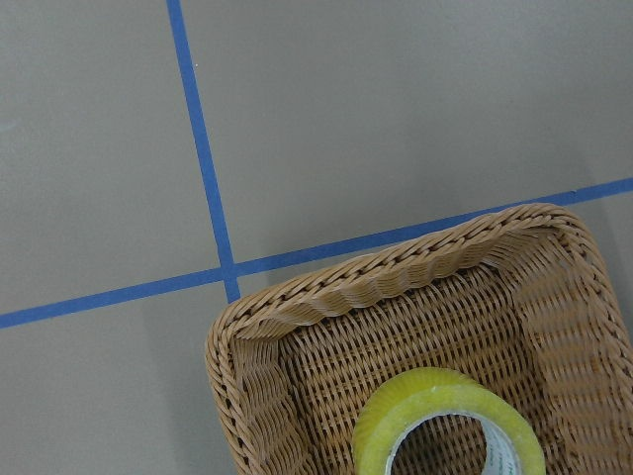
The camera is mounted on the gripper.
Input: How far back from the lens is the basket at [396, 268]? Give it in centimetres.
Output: 27.7
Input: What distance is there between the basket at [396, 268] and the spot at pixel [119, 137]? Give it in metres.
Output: 0.235
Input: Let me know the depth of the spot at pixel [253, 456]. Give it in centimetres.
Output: 27.1
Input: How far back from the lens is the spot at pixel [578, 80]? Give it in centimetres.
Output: 36.3
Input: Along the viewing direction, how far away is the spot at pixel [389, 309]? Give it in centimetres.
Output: 33.0
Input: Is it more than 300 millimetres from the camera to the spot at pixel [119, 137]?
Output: Yes
